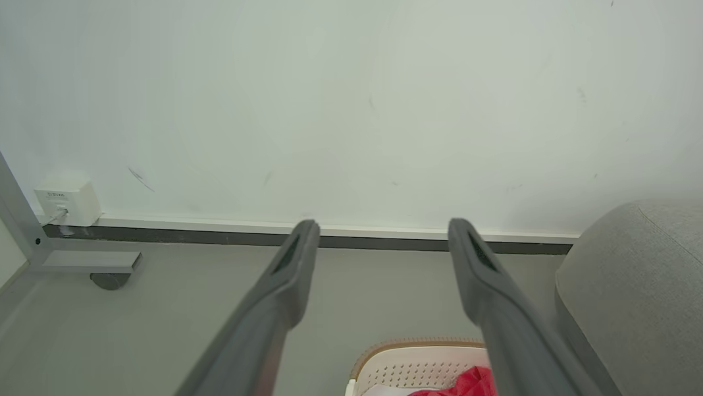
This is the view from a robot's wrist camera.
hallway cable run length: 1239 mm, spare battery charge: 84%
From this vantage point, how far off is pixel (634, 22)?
Looks like 54.4cm.
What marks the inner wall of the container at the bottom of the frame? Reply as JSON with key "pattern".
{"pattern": "rows of small dots or holes"}
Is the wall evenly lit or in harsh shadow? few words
fairly evenly lit
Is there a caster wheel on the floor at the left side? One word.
Yes
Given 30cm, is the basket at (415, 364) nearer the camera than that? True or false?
false
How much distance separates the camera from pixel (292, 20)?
That's 55.0cm.
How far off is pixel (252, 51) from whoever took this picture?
Estimated at 57.7cm.
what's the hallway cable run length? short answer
1239 mm
